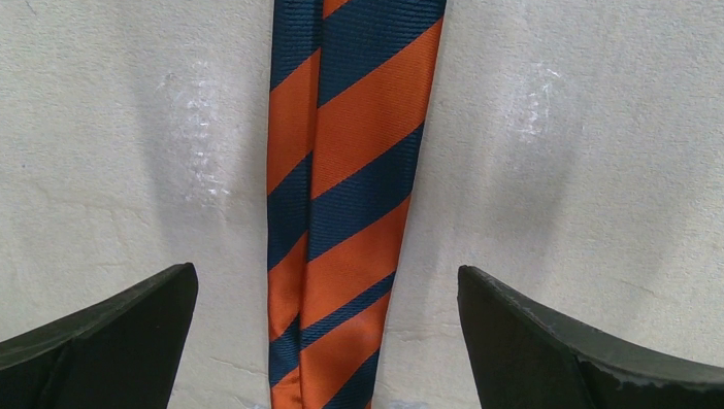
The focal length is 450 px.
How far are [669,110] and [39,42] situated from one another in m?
0.203

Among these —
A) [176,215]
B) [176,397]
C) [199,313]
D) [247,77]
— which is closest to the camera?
[247,77]

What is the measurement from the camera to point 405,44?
127 mm

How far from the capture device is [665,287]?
17.9 cm

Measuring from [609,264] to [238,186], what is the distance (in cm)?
14.3

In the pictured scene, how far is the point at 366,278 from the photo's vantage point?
0.164m

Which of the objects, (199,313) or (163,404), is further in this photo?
(199,313)

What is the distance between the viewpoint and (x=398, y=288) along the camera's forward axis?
18.1cm

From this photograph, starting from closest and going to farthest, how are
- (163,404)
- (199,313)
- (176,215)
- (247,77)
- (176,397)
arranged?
(163,404)
(247,77)
(176,215)
(199,313)
(176,397)

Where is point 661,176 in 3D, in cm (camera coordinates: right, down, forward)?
(10.3, -1.0, 15.6)

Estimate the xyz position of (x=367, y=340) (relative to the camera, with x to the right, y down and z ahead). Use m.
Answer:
(0.002, 0.054, 0.177)

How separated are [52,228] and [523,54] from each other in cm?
18.3

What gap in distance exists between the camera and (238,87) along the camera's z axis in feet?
0.468

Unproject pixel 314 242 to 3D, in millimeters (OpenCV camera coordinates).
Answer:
(-17, 13, 156)

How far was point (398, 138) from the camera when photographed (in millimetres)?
141

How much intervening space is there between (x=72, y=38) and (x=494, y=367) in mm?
158

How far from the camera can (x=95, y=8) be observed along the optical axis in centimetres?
13.2

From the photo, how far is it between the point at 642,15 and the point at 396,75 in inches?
2.93

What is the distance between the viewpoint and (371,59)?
5.07 inches

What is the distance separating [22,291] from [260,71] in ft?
0.477

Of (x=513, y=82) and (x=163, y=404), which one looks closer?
(x=163, y=404)

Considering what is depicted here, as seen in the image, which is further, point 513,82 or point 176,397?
point 176,397

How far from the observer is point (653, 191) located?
15.9 cm
